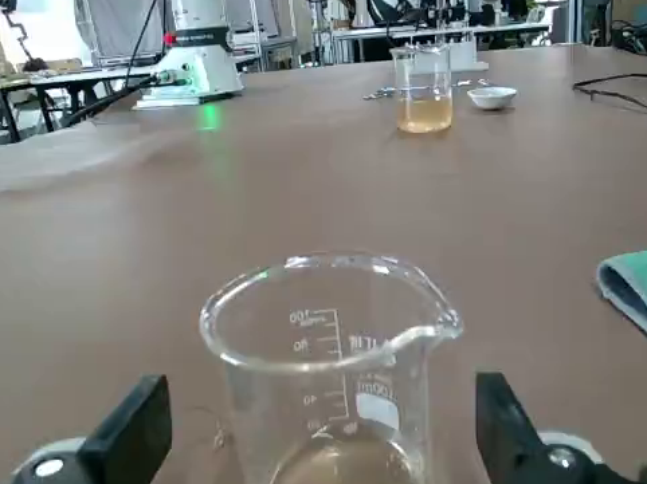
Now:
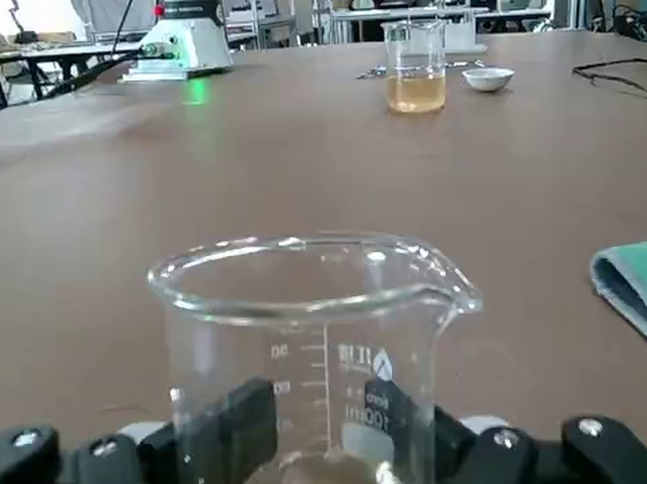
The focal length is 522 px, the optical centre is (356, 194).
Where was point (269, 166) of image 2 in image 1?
[291, 189]
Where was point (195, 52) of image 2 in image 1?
[206, 78]
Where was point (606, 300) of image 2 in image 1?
[611, 303]
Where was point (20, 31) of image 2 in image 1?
[29, 59]
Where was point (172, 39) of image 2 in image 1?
[184, 66]
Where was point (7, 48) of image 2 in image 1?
[16, 76]
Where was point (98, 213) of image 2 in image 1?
[138, 237]
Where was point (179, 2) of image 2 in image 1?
[190, 30]
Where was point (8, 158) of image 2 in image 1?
[42, 187]
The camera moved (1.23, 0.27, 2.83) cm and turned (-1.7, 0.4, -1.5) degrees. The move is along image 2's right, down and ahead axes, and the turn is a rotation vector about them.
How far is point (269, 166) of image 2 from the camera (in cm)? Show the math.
Same point in image 1: (291, 189)
Lens distortion: small
With the camera's turn undone = (291, 189) rotated by (1.7, -0.4, 1.5) degrees = (288, 172)
Parallax in x = 288 - 269 = 19 px
Pixels from centre = 288 - 356 = -68 px
Depth = (focal length · move right - pixels from centre · move ahead) / parallax = (522 · 1.23 - (-68) · 2.83) / 19 = (642.06 - (-192.44)) / 19 = 834.5 / 19 = 43.9 cm
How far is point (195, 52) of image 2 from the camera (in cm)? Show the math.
Same point in image 1: (206, 78)
Lens distortion: small
With the camera's turn undone = (206, 78) rotated by (1.7, -0.4, 1.5) degrees = (204, 57)
Parallax in x = 204 - 195 = 9 px, too small to triangulate
Estimated depth ≈ 107.1 cm
